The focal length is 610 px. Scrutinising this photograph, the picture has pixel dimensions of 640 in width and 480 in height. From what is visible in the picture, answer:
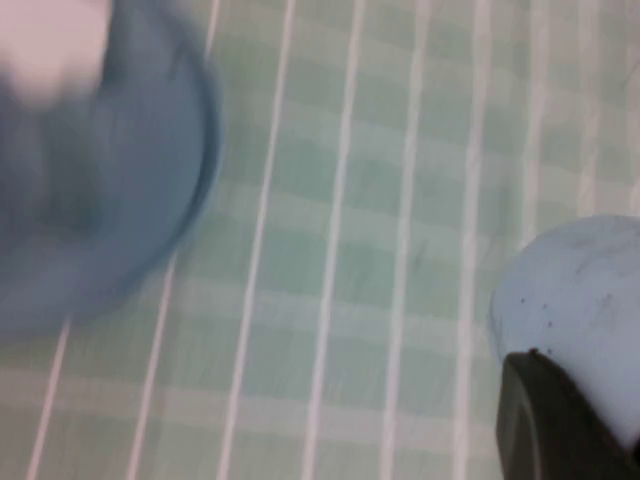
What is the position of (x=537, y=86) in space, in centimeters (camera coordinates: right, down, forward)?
(13.4, -10.0, 38.3)

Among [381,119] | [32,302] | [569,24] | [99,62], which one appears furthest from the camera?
[569,24]

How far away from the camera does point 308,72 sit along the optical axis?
0.337 m

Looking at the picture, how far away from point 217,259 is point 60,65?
150mm

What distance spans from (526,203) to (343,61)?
0.135 metres

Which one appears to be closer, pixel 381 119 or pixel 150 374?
pixel 150 374

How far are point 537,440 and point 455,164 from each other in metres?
0.280

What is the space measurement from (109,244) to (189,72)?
98 millimetres

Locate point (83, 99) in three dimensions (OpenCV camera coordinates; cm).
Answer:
(-11.5, -7.1, 29.5)

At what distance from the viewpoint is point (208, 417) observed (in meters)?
0.276

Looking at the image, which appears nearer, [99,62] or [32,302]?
[99,62]

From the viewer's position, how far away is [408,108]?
13.81 inches

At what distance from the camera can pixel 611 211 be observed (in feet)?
1.236

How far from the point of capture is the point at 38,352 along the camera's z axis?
263 mm

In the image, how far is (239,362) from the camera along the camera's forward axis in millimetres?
287

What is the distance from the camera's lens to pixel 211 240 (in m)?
0.298

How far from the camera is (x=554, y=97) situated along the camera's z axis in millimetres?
385

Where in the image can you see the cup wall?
[580,290]
